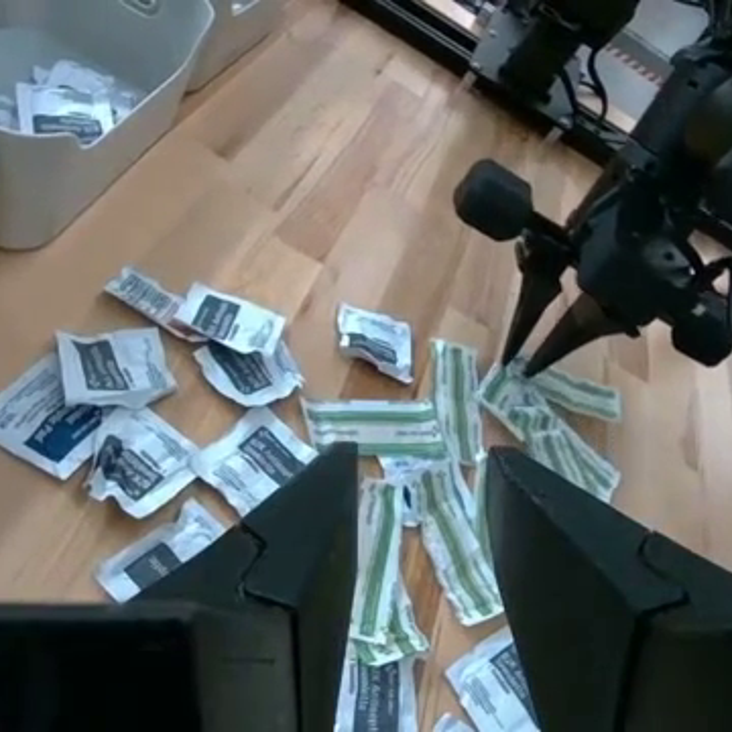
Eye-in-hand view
Input: If the robot was trying to centre the white sachet at pixel (143, 474), did its aim overshoot to the right?
Output: yes
Input: If a tool sweeps the white sachet at pixel (143, 474) leftward in the camera image, does the white sachet at pixel (143, 474) get closer to the green-white strip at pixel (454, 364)?
Output: no
Input: Would the green-white strip need a longer hook than the white sachet at pixel (143, 474) to pull it in to the camera?
Output: yes
Input: With focus locked on the green-white strip, does the white sachet at pixel (143, 474) sit in front of the focus or behind the focus?
Output: in front of the focus
Input: If y increases upward from the bottom of the image, is the y of the green-white strip minus the y of the white sachet at pixel (143, 474) positive or negative?
Output: positive
